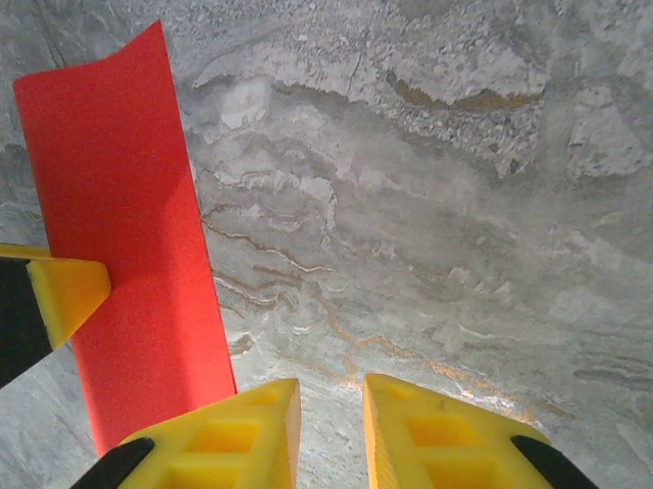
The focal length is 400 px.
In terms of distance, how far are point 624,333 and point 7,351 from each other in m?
0.19

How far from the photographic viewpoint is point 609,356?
0.09m

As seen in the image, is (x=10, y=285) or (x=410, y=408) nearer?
(x=410, y=408)

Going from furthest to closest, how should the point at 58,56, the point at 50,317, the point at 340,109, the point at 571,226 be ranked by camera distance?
the point at 58,56
the point at 50,317
the point at 340,109
the point at 571,226

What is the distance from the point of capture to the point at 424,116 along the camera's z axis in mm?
107

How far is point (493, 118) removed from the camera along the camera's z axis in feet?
0.32

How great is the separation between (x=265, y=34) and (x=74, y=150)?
0.13 meters

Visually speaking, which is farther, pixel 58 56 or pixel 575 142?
pixel 58 56

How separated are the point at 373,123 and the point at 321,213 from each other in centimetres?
3.2

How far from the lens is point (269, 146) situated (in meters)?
0.14

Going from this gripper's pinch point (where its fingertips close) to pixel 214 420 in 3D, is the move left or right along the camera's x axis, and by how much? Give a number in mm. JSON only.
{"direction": "left", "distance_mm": 21}

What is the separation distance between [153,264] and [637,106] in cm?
17.5

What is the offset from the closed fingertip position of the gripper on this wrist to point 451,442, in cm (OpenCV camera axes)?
(2.2, 0.1, -2.1)

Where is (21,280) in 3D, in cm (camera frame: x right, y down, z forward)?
(-11.0, 1.3, 14.2)

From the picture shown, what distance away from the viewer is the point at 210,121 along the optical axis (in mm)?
149

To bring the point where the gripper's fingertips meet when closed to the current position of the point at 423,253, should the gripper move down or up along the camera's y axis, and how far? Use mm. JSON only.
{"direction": "up", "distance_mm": 33}

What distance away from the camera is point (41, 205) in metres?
0.22

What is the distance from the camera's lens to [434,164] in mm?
107

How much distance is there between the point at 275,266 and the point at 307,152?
0.135ft

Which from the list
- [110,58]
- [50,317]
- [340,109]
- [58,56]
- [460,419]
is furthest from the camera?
[58,56]

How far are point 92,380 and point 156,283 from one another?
0.09 metres

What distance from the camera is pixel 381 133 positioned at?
0.11 m

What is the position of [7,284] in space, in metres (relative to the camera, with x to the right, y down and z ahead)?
(-0.113, 0.014, 0.139)

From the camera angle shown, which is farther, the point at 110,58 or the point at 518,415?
the point at 110,58

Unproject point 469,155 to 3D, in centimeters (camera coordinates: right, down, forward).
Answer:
(3.6, -2.3, 10.2)

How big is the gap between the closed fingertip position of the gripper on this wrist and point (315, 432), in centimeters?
5.7

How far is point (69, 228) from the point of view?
210 mm
